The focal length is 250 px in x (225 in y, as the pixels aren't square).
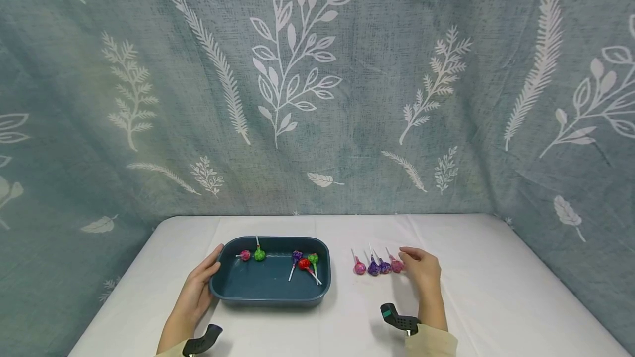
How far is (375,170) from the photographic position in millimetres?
639

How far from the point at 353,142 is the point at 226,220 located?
1.447ft

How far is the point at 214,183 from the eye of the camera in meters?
0.662

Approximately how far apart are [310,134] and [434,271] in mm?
395

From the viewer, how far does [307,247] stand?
600 mm

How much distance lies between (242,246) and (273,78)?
1.398ft

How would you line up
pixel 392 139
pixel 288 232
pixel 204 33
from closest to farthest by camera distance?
pixel 204 33 → pixel 392 139 → pixel 288 232

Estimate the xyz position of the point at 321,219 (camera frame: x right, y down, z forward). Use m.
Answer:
(0.035, 0.136, 0.726)

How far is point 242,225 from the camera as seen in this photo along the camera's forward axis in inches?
27.65

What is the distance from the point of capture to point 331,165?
0.622 m

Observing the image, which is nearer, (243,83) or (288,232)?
(243,83)

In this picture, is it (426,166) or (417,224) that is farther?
(417,224)

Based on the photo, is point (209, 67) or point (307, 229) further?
point (307, 229)

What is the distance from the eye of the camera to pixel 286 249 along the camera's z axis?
1.996 ft

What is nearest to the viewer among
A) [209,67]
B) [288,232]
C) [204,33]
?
[204,33]

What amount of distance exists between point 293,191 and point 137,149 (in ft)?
1.284

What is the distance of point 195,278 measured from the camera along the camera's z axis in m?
0.471

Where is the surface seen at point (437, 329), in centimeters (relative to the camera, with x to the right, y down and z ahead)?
(20.2, 26.9, 39.0)

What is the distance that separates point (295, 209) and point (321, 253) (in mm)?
194

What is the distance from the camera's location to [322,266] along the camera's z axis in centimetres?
56.9

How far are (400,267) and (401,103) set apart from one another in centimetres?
40.6

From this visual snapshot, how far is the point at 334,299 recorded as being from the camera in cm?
52.3

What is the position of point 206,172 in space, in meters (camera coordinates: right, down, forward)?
(-0.267, -0.015, 0.632)
